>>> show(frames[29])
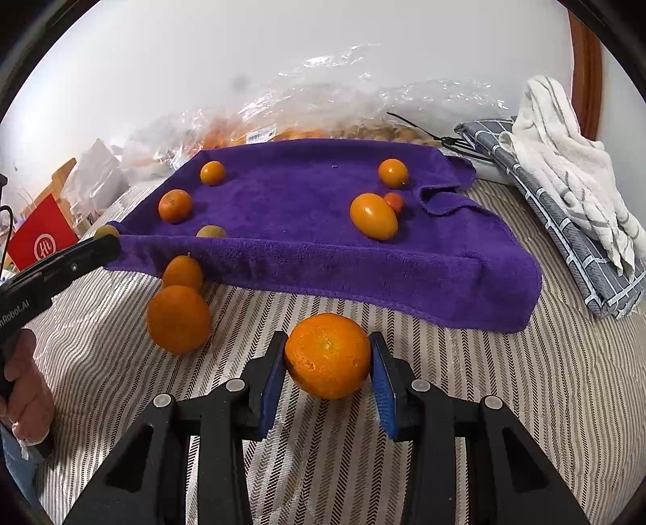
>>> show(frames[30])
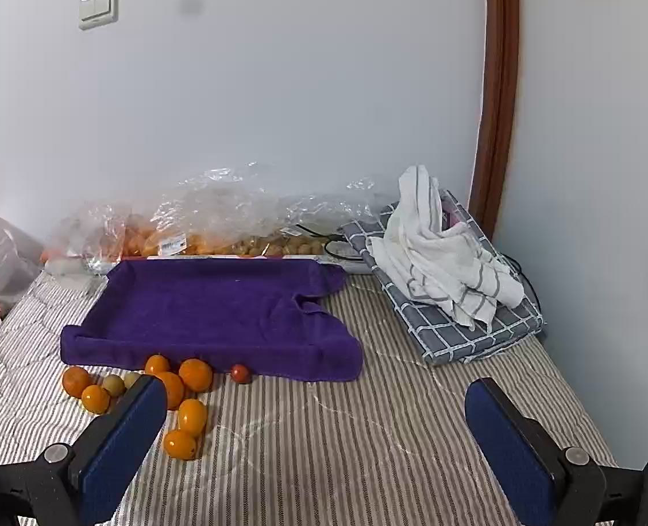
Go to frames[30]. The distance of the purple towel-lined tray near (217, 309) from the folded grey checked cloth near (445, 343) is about 32.4 centimetres.
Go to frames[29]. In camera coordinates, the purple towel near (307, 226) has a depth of 20.7 centimetres.
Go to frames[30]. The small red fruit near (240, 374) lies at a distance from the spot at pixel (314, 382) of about 8.8 centimetres.
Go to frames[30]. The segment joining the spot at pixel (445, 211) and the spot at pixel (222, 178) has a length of 40.5 centimetres.
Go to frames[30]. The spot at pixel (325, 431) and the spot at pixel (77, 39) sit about 81.0 centimetres from each other.
